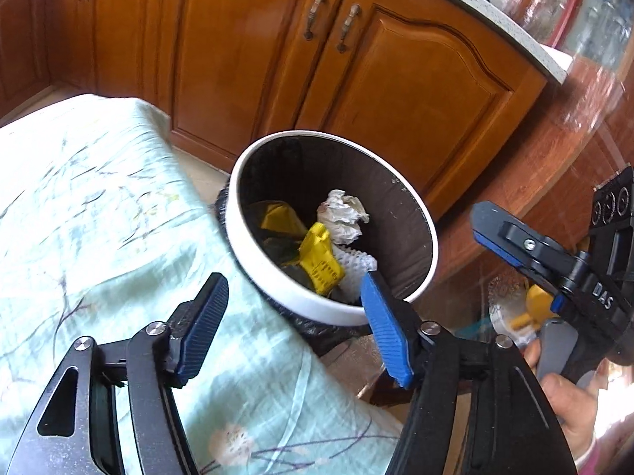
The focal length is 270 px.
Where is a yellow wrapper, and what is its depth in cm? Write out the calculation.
Location: (318, 262)
Edges: (307, 232), (331, 290)
Size in the image = sqrt((331 - 307)^2 + (290 - 232)^2) = 63 px
Physical size ≈ 5.1 cm
Depth = focal length * physical size / size in the image = 270 * 5.1 / 63 = 21.9 cm
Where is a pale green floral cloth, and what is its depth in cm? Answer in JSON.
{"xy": [82, 226], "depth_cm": 17.0}
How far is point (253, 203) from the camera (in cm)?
23.4
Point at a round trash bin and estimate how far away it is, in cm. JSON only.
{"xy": [294, 167], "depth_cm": 29.7}
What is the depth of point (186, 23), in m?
0.529
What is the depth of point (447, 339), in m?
0.064
